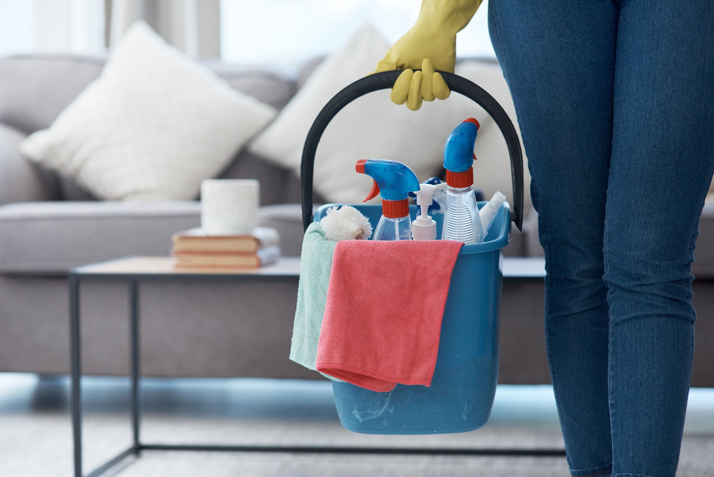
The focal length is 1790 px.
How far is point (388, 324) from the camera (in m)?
2.335
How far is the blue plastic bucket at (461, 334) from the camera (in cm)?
239.4
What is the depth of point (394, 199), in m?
2.392
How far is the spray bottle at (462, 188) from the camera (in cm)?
240.3
